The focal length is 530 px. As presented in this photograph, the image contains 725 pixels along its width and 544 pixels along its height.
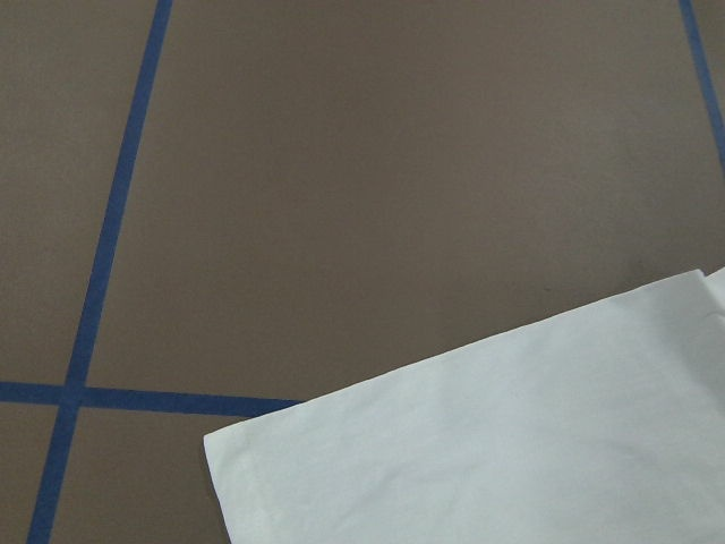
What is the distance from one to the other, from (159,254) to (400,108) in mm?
182

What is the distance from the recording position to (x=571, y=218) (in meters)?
0.341

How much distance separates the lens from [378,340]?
0.297m

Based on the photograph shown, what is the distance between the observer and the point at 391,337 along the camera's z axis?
0.299m

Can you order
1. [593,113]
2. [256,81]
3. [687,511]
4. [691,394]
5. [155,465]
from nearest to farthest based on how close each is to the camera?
[155,465] → [687,511] → [691,394] → [256,81] → [593,113]

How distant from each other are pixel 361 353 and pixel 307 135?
0.477 feet

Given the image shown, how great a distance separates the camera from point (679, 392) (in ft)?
1.001

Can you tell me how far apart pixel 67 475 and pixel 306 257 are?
6.44 inches

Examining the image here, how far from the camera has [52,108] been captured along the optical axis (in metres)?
0.325

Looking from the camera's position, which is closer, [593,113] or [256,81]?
[256,81]

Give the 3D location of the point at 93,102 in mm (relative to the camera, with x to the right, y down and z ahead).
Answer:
(-169, -108, 330)

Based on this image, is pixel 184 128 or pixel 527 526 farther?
pixel 184 128

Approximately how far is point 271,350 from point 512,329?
0.140m

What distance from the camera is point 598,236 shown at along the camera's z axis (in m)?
0.339

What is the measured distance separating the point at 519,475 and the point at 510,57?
0.937 ft

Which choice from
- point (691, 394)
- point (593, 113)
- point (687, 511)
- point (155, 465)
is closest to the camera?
point (155, 465)

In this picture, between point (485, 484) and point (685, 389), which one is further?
point (685, 389)

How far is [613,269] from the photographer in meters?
0.331

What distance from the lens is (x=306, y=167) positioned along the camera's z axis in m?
0.331

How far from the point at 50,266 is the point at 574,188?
323 mm

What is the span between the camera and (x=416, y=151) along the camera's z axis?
1.133 feet

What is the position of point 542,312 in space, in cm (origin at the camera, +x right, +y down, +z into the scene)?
(10.7, 2.2, 31.5)

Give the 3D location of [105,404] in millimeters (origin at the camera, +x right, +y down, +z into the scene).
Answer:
(-131, 66, 269)
